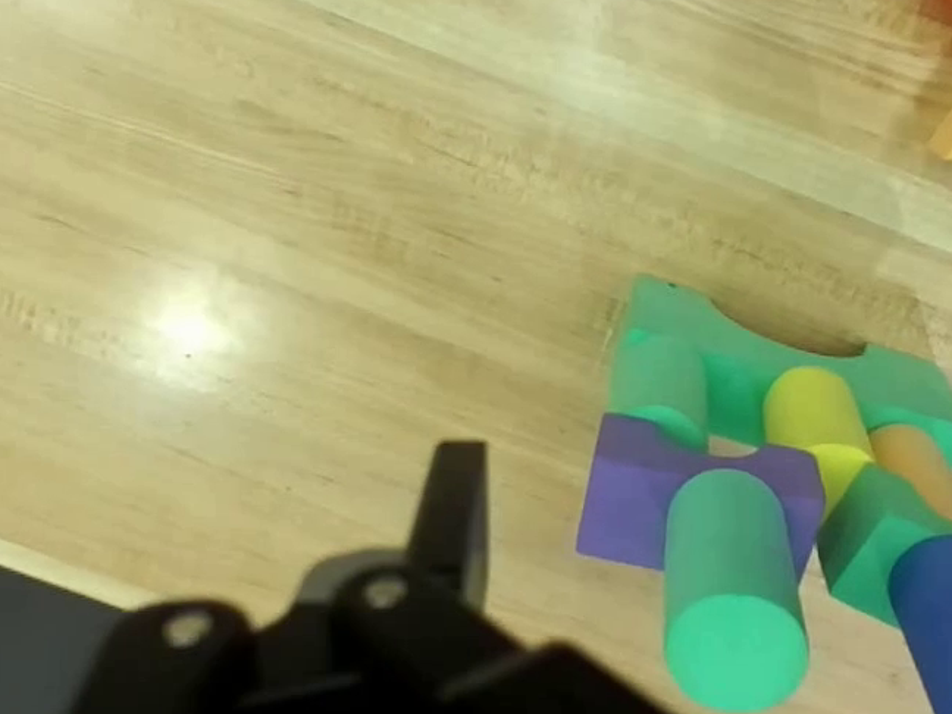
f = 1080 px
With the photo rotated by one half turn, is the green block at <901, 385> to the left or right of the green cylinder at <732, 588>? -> Left.
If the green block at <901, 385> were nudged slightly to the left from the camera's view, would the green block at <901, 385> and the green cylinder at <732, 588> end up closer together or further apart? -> Closer together.
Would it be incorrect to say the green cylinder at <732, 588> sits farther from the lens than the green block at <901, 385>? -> Yes.
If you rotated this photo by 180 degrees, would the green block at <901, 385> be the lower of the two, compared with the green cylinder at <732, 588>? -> Yes.
